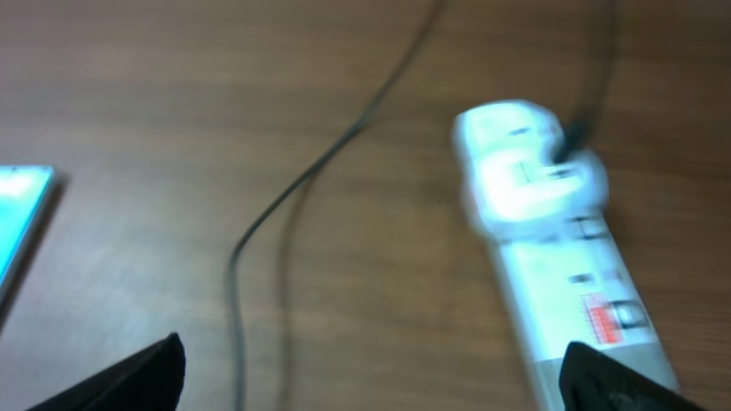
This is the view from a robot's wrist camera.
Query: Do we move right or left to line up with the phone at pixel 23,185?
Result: left
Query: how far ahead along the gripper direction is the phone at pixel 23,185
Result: 19.8 centimeters
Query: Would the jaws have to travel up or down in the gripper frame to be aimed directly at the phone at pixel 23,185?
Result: down
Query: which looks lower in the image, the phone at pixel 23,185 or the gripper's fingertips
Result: the gripper's fingertips
